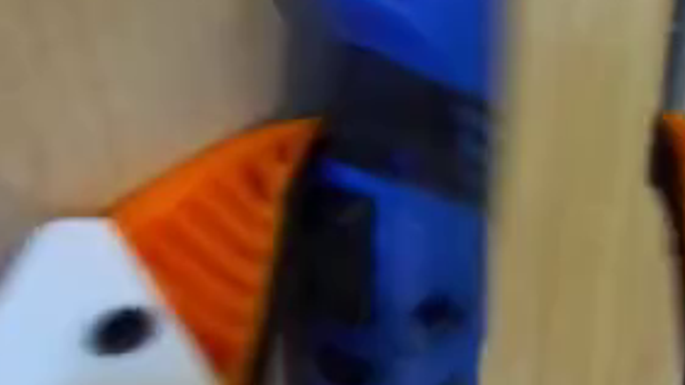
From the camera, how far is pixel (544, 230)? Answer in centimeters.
I'd say 32.5 centimeters.
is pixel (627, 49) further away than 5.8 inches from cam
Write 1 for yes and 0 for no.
1
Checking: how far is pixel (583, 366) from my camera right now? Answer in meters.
0.401 meters.
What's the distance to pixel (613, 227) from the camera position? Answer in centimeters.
Around 37.3 centimeters.
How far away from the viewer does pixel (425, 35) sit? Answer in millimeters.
Somewhere near 192 millimeters.
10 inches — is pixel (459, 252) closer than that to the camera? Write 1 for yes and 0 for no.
1
